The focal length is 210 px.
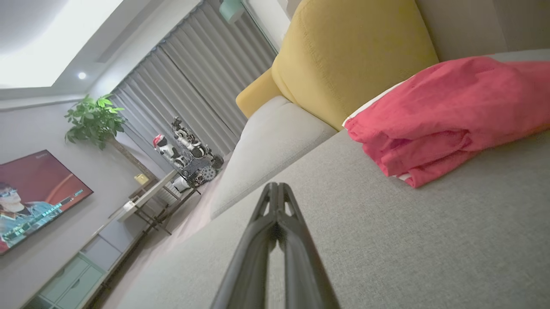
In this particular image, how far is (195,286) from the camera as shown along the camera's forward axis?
355 millimetres

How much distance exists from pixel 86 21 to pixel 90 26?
109 millimetres

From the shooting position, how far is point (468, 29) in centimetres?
45.3

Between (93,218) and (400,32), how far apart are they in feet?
10.584

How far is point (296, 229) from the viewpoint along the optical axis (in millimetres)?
77

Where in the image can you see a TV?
(34, 197)

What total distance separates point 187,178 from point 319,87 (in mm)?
3042

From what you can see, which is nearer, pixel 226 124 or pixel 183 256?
pixel 183 256

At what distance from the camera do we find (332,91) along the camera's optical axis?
598 mm

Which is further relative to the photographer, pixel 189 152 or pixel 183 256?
pixel 189 152

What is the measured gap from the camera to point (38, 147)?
7.596 feet

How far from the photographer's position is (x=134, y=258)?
93.13 inches

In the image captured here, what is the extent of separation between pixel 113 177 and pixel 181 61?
2.089 metres

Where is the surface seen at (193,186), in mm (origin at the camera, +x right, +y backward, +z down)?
(-1253, -3232, 228)

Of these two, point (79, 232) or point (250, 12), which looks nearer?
point (79, 232)

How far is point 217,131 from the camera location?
3883 millimetres

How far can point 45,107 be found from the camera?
2.673 m

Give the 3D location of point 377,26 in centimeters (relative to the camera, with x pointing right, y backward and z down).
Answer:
(25.2, -51.7, -36.2)
